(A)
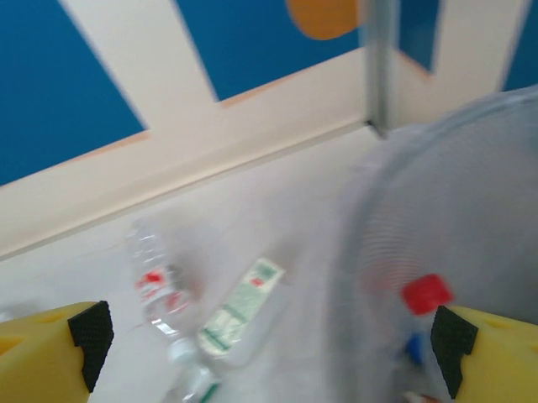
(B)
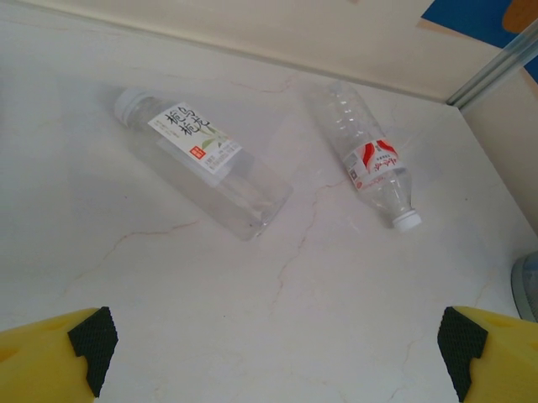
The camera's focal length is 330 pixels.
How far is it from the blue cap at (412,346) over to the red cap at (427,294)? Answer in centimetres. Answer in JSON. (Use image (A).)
{"value_cm": 13.5}
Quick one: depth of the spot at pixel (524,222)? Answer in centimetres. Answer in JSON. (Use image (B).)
{"value_cm": 61.0}
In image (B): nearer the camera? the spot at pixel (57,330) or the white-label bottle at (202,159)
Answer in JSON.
{"value": "spot at pixel (57,330)"}
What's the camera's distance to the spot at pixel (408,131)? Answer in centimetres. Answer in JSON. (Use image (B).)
{"value_cm": 59.8}
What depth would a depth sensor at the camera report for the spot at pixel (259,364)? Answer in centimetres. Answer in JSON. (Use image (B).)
{"value_cm": 28.8}
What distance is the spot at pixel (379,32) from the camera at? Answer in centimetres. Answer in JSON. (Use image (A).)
{"value_cm": 49.8}
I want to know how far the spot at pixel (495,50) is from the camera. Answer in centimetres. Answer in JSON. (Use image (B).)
{"value_cm": 66.8}
